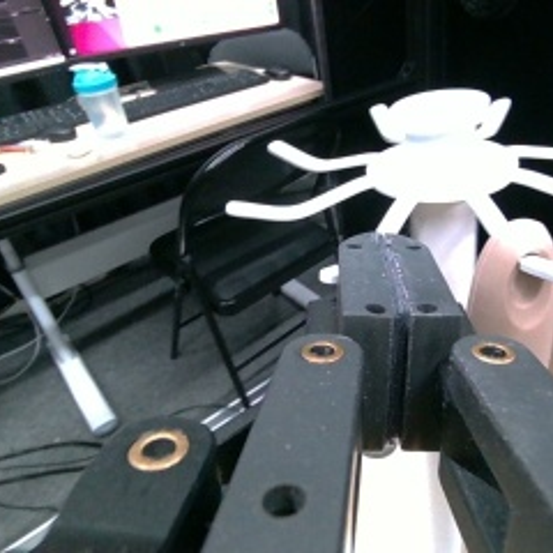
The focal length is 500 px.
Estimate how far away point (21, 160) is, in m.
1.102
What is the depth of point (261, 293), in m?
1.259
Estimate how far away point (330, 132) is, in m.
1.260
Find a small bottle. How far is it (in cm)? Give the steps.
Position in the image: (95, 81)
Opposite edges: (82, 104), (118, 96)
Apparent size = √((118 − 82)² + (104 − 96)²) = 37 px
Actual size ≈ 8.1 cm
Depth = focal length × actual size / apparent size = 500 × 8.1 / 37 = 109.5 cm
